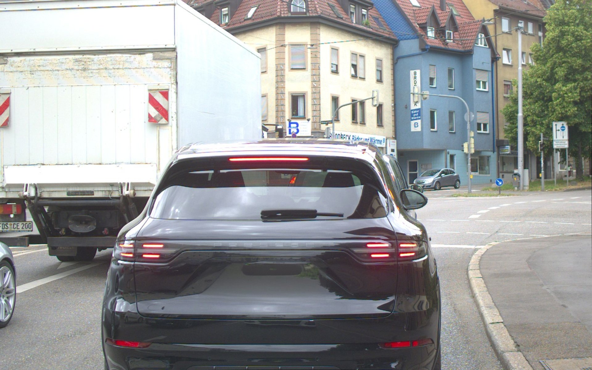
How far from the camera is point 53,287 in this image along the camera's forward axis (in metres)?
12.6

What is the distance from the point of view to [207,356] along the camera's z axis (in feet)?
18.3

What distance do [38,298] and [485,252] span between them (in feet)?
26.7

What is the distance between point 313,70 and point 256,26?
5441mm

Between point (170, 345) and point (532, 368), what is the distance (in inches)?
116

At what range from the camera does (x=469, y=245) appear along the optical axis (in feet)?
61.3

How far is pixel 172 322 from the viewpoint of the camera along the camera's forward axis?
18.5 ft

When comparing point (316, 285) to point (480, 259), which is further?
point (480, 259)

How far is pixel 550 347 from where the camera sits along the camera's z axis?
8.10 meters

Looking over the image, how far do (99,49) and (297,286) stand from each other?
8.45m

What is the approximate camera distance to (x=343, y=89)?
2797 inches

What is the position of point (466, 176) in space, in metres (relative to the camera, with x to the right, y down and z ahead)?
(11.72, -0.31, 71.86)

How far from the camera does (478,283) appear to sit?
41.1ft

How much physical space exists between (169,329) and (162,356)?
0.56 ft

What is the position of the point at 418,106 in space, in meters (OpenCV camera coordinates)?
(9.25, -5.48, 78.23)

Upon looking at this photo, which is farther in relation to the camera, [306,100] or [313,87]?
[306,100]

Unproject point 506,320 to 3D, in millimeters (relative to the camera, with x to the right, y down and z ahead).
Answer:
(1879, 1224, 9334)

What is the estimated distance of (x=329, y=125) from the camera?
227 feet

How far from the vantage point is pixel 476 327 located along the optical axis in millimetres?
9457

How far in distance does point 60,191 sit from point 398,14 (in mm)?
67802

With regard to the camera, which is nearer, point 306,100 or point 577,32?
point 577,32

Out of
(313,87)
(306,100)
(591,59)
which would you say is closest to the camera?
(591,59)

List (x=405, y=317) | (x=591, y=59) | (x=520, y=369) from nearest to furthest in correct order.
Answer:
(x=405, y=317), (x=520, y=369), (x=591, y=59)
